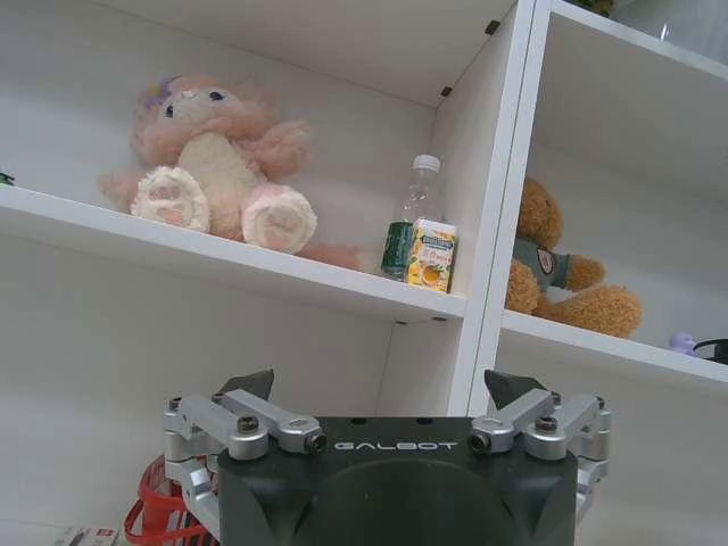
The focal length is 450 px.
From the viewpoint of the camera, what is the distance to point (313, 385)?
23.94 inches

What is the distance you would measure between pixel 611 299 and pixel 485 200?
0.191 m

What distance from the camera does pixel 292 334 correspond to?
0.611 meters

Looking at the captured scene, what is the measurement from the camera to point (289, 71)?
0.656 metres

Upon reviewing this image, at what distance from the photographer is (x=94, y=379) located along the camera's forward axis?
1.812ft

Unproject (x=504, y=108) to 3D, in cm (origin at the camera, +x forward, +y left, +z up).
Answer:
(44.8, -14.7, 17.0)

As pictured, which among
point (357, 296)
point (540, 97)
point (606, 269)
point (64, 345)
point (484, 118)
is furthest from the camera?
point (606, 269)

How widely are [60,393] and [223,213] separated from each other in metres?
0.311

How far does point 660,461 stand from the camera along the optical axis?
699 millimetres

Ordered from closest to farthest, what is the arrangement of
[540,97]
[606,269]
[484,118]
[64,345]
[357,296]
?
1. [357,296]
2. [484,118]
3. [64,345]
4. [540,97]
5. [606,269]

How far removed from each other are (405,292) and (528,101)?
24.1 cm

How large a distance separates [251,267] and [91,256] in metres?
0.308

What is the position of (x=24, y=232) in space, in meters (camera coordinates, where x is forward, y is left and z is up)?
(0.488, 0.370, 0.049)

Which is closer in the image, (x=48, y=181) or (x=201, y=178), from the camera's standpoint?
(x=201, y=178)

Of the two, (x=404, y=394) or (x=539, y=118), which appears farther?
(x=539, y=118)

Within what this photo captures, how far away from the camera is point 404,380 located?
1.757ft

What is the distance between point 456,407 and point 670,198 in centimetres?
63.8

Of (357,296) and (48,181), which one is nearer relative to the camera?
(357,296)

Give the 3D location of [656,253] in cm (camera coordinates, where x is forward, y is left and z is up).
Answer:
(75.1, -50.6, 4.0)

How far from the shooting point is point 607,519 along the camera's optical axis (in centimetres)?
67.1

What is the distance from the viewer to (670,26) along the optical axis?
53.7 cm

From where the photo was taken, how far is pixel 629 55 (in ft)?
1.662

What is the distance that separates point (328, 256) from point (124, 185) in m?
0.250
